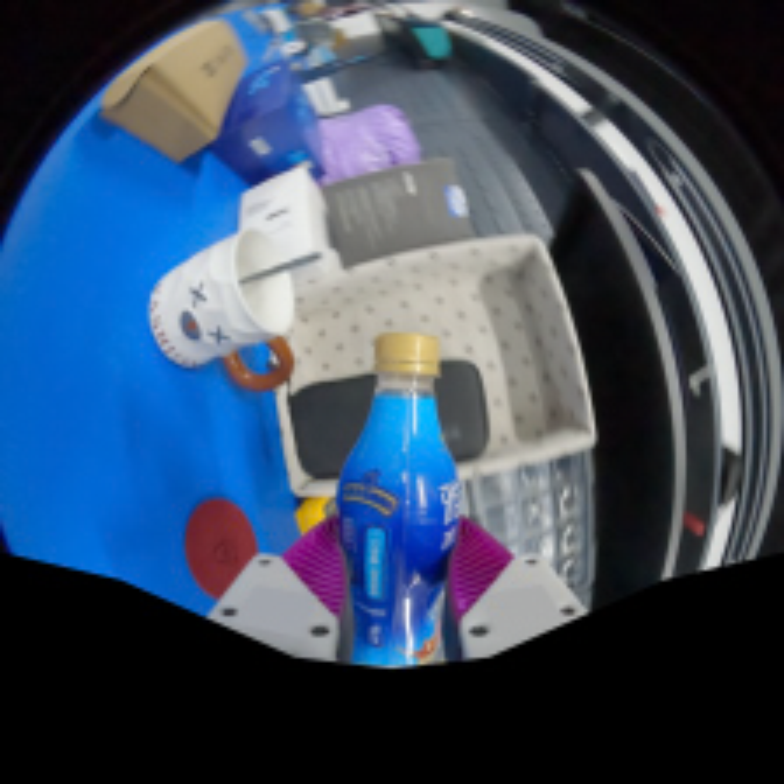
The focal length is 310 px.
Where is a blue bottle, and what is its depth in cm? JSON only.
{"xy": [397, 491], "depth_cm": 10.0}
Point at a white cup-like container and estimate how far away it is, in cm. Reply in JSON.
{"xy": [201, 313], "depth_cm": 15.7}
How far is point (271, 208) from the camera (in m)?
0.294
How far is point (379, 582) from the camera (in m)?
0.098
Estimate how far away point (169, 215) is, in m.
0.179
